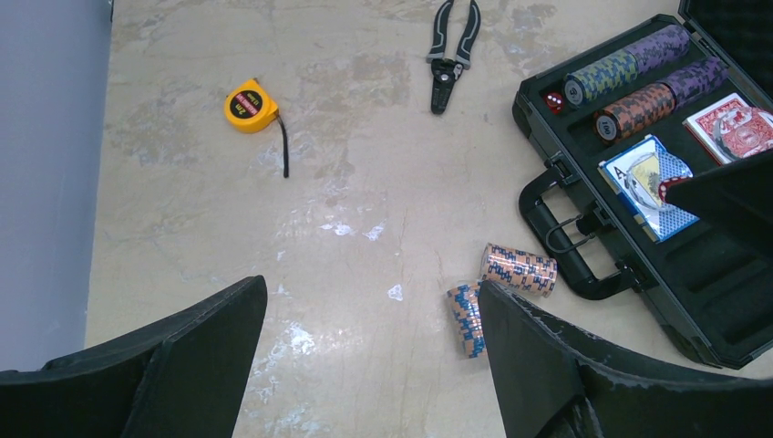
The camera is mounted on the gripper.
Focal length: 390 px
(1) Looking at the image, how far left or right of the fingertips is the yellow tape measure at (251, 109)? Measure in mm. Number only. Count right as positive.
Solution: -161
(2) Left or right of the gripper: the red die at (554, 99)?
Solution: right
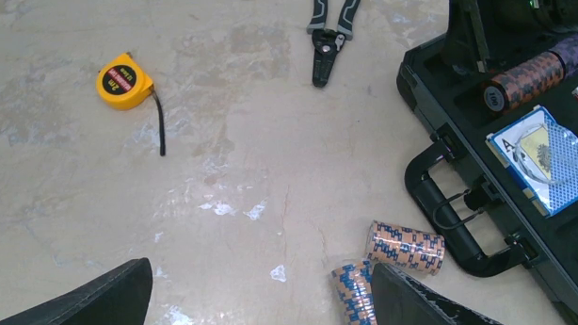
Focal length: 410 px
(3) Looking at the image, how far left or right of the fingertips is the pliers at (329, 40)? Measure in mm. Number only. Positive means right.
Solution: 66
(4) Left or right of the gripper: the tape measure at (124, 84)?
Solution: left
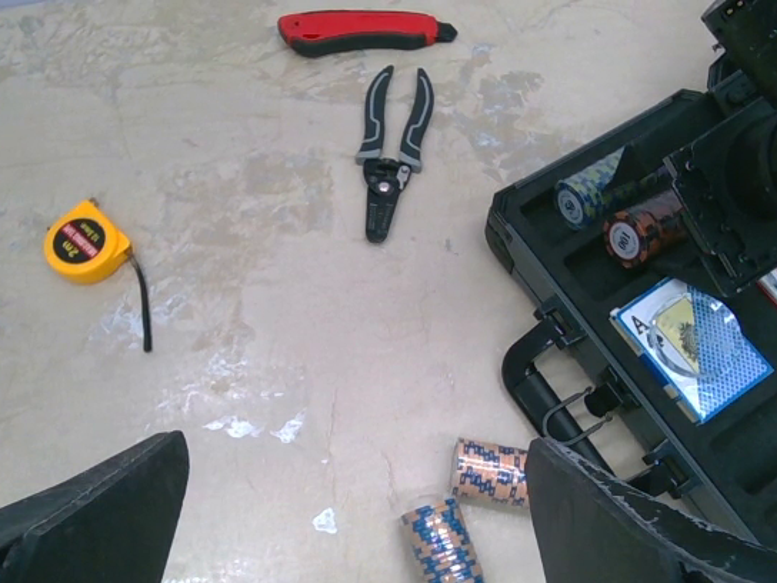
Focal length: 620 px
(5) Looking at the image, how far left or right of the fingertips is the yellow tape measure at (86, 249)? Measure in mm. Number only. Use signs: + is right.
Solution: -224
